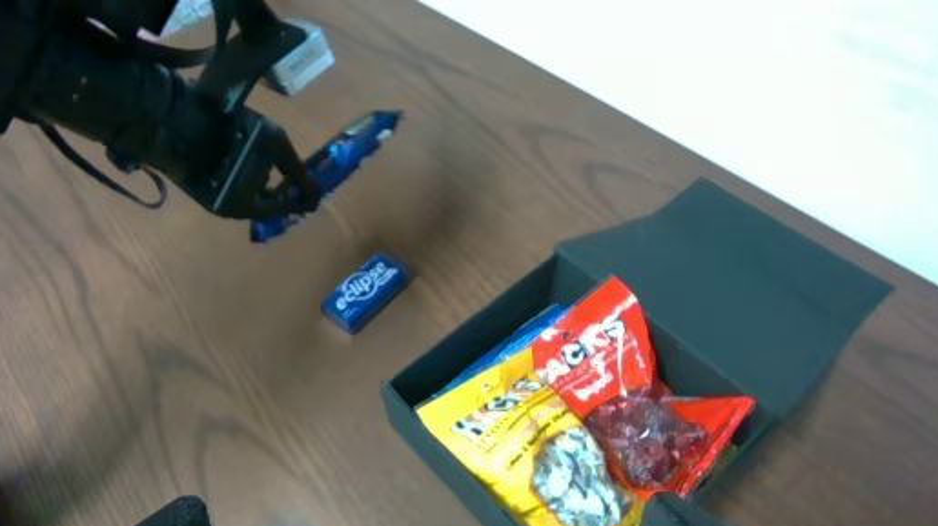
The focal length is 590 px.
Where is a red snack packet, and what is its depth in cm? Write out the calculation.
Location: (663, 434)
Edges: (557, 324), (711, 463)
Span in pixels = √((711 - 557)² + (463 - 324)²) = 207 px
Actual span ≈ 14.3 cm
Distance from the camera = focal length · actual span / span in pixels = 590 · 14.3 / 207 = 40.8 cm
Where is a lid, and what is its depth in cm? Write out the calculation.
Location: (764, 301)
Edges: (651, 215), (836, 353)
Span in pixels = √((836 - 651)² + (353 - 215)²) = 231 px
Actual span ≈ 20.4 cm
Distance from the camera = focal length · actual span / span in pixels = 590 · 20.4 / 231 = 52.1 cm
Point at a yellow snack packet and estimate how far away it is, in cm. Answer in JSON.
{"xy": [501, 419], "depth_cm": 40.0}
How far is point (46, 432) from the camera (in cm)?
51.1
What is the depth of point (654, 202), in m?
0.606
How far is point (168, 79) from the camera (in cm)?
32.4
